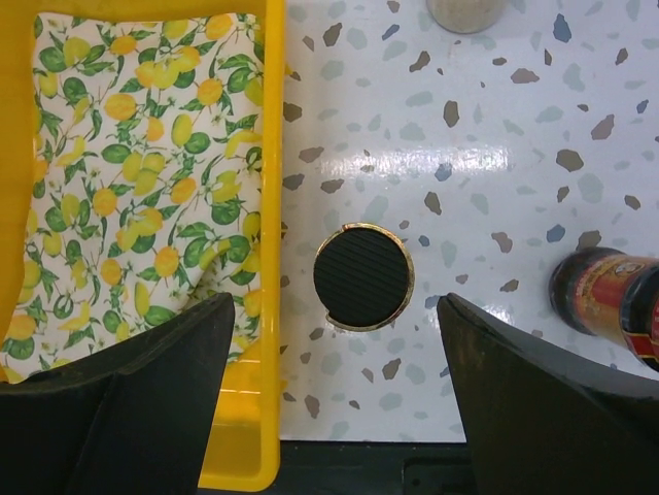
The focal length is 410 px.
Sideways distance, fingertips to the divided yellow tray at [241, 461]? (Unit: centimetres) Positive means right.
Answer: -7
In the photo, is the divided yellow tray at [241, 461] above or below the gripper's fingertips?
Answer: below
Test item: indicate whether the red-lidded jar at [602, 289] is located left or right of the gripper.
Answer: right
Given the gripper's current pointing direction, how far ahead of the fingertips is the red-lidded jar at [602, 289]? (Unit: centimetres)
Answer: 6
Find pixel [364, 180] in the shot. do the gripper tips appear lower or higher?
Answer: lower
